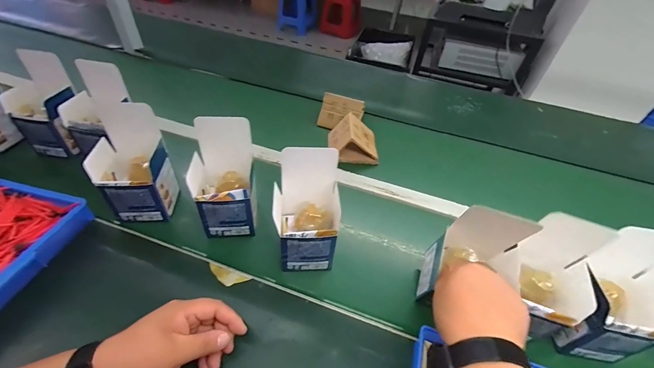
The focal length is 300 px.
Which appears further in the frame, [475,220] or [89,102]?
[89,102]

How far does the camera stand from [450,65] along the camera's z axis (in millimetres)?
2087

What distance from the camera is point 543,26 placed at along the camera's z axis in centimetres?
184.9

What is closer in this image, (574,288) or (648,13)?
(574,288)

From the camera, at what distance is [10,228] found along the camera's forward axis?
17.00 inches

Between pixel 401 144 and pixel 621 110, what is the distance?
6.300 feet

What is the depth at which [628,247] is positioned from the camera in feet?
1.20

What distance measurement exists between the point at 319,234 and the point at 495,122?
728 mm

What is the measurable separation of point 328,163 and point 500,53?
77.62 inches

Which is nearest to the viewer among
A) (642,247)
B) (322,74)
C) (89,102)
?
(642,247)

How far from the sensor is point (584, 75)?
183.9 cm

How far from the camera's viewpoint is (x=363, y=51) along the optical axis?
255.4 cm

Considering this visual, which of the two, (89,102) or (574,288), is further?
(89,102)

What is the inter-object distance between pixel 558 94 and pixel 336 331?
7.436 ft

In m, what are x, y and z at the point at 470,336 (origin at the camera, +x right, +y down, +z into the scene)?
(0.132, 0.141, 0.275)

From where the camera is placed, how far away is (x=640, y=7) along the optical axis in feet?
5.13

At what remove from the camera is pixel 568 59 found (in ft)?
5.90

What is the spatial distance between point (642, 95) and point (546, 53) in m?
0.59

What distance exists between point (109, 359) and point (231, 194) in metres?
0.23

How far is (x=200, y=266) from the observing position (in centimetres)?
47.2

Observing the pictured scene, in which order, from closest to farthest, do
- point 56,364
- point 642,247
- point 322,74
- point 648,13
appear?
point 56,364 < point 642,247 < point 322,74 < point 648,13

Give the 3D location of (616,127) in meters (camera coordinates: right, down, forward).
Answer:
(0.838, -0.164, 0.865)

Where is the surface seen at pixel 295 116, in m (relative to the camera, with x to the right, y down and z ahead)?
(-0.099, -0.212, 0.937)
